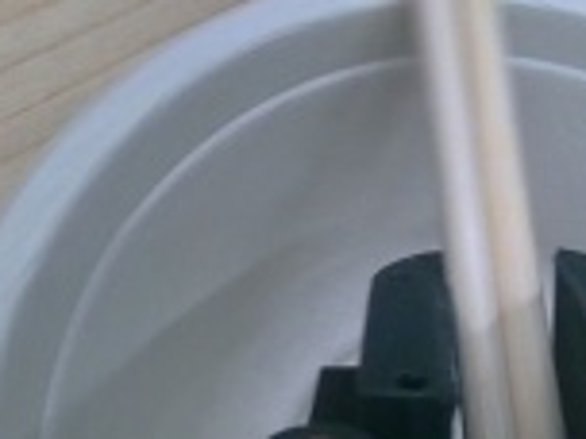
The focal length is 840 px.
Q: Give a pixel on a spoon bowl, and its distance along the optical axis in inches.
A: Not in the image.
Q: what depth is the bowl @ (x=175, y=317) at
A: About 4.6 inches.
